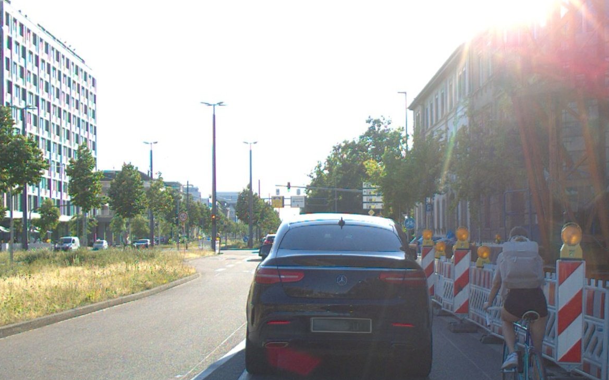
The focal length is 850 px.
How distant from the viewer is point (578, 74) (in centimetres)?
1460

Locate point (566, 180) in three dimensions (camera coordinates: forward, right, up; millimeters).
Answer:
(14729, 4637, 158)

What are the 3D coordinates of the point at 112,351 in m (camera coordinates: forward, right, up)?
(10.89, -2.43, -1.97)

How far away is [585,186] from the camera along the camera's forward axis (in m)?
14.6

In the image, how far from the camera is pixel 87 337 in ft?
40.8

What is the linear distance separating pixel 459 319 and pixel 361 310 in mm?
7944

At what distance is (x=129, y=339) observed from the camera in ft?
40.1

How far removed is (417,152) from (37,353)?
103 feet

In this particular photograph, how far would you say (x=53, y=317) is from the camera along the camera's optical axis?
1403 cm

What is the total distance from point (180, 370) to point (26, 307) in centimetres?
658

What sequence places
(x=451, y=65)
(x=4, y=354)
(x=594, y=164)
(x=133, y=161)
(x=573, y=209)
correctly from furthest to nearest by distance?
(x=451, y=65), (x=133, y=161), (x=573, y=209), (x=594, y=164), (x=4, y=354)

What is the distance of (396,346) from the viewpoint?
8.26 m

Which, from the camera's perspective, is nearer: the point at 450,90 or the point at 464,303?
the point at 464,303

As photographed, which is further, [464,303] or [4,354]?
[464,303]

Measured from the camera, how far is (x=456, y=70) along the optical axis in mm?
54555

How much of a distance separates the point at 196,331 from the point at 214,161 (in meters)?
60.3

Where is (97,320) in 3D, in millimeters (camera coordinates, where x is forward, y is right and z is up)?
(14947, -3607, -2172)

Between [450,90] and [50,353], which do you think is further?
[450,90]

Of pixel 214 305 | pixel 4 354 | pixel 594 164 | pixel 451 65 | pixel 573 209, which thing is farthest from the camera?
pixel 451 65

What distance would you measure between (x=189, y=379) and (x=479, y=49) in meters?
41.4

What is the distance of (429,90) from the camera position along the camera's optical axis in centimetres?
6376

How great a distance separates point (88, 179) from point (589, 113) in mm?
30306

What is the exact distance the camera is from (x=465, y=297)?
14018 mm
